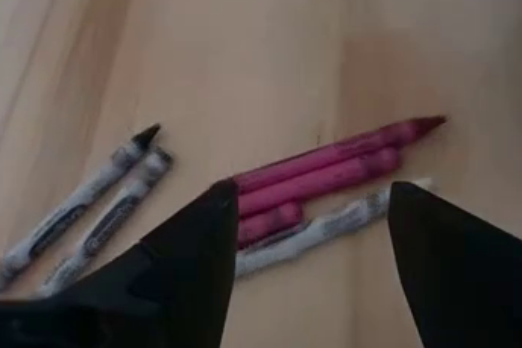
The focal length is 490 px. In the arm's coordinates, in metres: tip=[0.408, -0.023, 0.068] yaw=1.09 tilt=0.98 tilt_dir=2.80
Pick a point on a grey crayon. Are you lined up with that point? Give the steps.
Grey crayon: pixel (325, 228)
Spot straight below the gripper: (346, 292)
Gap right in the picture ≈ -0.005 m
Gap up in the picture ≈ 0.020 m
Picture right, in the arm's axes = (cos(yaw), sin(yaw)) = (cos(1.09), sin(1.09)) = (0.462, 0.887)
Picture up, in the arm's axes = (-sin(yaw), cos(yaw)) = (-0.887, 0.462)
Move = gap right × picture right + gap up × picture up = -0.005 × (0.462, 0.887) + 0.020 × (-0.887, 0.462) = (-0.020, 0.005) m
Goal = tip + move = (0.408, -0.023) + (-0.020, 0.005) = (0.388, -0.018) m
Length of the move = √((-0.020)² + 0.005²) = 0.021 m
Lined up (within 0.02 m)? 0.021 ≥ 0.02, so no
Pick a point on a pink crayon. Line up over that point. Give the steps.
Pink crayon: pixel (264, 224)
Spot straight below the gripper: (346, 292)
Gap right in the picture ≈ -0.026 m
Gap up in the picture ≈ 0.024 m
Picture right, in the arm's axes = (cos(yaw), sin(yaw)) = (cos(1.09), sin(1.09)) = (0.462, 0.887)
Picture up, in the arm's axes = (-sin(yaw), cos(yaw)) = (-0.887, 0.462)
Move = gap right × picture right + gap up × picture up = -0.026 × (0.462, 0.887) + 0.024 × (-0.887, 0.462) = (-0.033, -0.012) m
Goal = tip + move = (0.408, -0.023) + (-0.033, -0.012) = (0.375, -0.035) m
Length of the move = √((-0.033)² + (-0.012)²) = 0.035 m
Lined up before moving (within 0.02 m)? 0.035 ≥ 0.02, so no
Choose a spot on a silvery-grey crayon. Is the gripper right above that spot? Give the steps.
Silvery-grey crayon: pixel (29, 248)
Spot straight below the gripper: (346, 292)
Gap right in the picture ≈ -0.123 m
Gap up in the picture ≈ 0.024 m
Picture right, in the arm's axes = (cos(yaw), sin(yaw)) = (cos(1.09), sin(1.09)) = (0.462, 0.887)
Picture up, in the arm's axes = (-sin(yaw), cos(yaw)) = (-0.887, 0.462)
Move = gap right × picture right + gap up × picture up = -0.123 × (0.462, 0.887) + 0.024 × (-0.887, 0.462) = (-0.078, -0.098) m
Goal = tip + move = (0.408, -0.023) + (-0.078, -0.098) = (0.330, -0.121) m
Length of the move = √((-0.078)² + (-0.098)²) = 0.125 m
Lined up (within 0.02 m)? 0.125 ≥ 0.02, so no
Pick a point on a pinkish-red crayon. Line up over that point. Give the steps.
Pinkish-red crayon: pixel (396, 134)
Spot straight below the gripper: (346, 292)
Gap right in the picture ≈ 0.025 m
Gap up in the picture ≈ 0.052 m
Picture right, in the arm's axes = (cos(yaw), sin(yaw)) = (cos(1.09), sin(1.09)) = (0.462, 0.887)
Picture up, in the arm's axes = (-sin(yaw), cos(yaw)) = (-0.887, 0.462)
Move = gap right × picture right + gap up × picture up = 0.025 × (0.462, 0.887) + 0.052 × (-0.887, 0.462) = (-0.035, 0.046) m
Goal = tip + move = (0.408, -0.023) + (-0.035, 0.046) = (0.373, 0.023) m
Length of the move = √((-0.035)² + 0.046²) = 0.058 m
Lined up before moving (within 0.02 m)? 0.058 ≥ 0.02, so no
